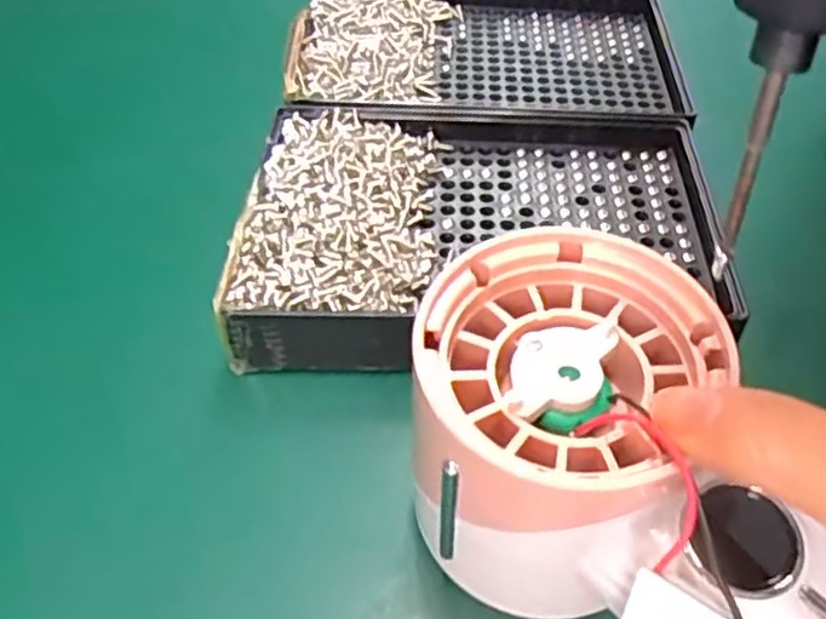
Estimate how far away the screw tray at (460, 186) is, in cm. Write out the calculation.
Endpoints: (213, 303), (743, 290)
Physical size ~ 15.5 cm
Apparent size = sqrt((743 - 213)**2 + (303 - 290)**2) = 530 px
Focal length ~ 810 px
Depth = focal length * physical size / apparent size = 810 * 15.5 / 530 = 23.7 cm
